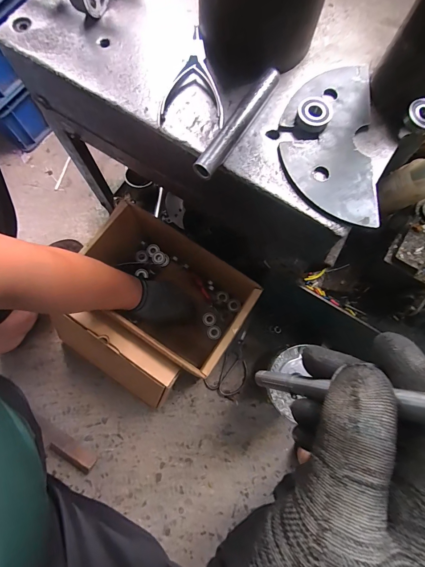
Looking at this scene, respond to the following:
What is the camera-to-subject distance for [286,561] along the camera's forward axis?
0.104m

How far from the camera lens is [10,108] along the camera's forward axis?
2.328ft

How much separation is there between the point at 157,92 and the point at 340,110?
0.658ft

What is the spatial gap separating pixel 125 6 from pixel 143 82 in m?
0.117

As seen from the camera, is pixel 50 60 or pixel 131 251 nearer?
pixel 50 60

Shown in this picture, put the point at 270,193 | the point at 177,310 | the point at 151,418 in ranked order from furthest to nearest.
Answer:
the point at 151,418 → the point at 177,310 → the point at 270,193

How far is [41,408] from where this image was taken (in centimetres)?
67.2

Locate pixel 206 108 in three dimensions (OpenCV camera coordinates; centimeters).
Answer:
(-0.7, -19.2, 33.5)

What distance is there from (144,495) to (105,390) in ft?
0.762

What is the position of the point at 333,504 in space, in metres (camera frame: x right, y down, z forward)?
(0.041, 0.075, 0.103)

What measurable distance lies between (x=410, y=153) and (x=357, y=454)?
15.65 inches

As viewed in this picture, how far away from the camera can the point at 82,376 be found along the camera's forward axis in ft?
2.252

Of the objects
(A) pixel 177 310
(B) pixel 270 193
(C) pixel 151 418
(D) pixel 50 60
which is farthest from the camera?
(C) pixel 151 418

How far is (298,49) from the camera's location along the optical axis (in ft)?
1.107

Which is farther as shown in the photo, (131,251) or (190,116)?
(131,251)

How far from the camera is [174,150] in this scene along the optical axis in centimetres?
33.5

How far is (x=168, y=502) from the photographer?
25.08 inches

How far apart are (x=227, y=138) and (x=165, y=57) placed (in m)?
0.136

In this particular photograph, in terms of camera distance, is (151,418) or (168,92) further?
(151,418)

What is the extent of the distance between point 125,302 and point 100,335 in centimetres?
7.8

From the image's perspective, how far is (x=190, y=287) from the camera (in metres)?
0.700

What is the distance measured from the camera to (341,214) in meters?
0.300

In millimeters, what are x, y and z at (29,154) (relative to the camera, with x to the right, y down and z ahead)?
(-491, -345, 815)
